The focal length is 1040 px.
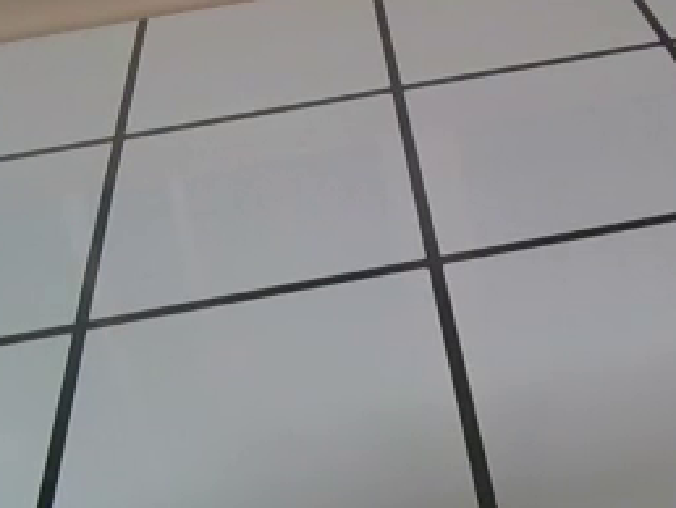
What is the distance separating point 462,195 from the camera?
313 mm

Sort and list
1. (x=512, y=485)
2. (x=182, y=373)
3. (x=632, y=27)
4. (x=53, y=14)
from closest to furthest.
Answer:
(x=512, y=485) < (x=182, y=373) < (x=632, y=27) < (x=53, y=14)

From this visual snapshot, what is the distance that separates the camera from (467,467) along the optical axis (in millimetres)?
232

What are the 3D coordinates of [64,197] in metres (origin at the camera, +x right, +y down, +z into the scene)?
(-0.089, -0.019, 0.352)

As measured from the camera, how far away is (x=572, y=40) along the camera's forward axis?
376 mm

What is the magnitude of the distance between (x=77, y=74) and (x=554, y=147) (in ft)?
0.65

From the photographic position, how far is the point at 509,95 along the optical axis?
1.159 ft

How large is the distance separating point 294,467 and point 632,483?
7.7 centimetres

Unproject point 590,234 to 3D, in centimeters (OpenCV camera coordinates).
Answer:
(7.2, -0.6, 28.7)

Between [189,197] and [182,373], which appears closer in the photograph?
[182,373]

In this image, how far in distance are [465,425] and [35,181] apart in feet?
0.62

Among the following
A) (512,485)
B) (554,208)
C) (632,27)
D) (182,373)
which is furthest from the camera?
(632,27)

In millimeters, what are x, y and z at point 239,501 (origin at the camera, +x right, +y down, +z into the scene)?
(-21, 55, 238)

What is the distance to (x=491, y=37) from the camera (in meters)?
0.39

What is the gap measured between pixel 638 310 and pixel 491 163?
8.2 centimetres

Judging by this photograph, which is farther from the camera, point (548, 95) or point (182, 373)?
point (548, 95)

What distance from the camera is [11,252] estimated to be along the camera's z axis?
1.087 feet

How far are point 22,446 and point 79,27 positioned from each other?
0.28m

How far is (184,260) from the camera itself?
0.31 metres

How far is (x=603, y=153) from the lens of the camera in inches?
12.48

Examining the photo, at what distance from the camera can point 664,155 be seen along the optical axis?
0.31 meters

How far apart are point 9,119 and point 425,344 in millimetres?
212

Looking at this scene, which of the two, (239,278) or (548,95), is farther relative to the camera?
(548,95)
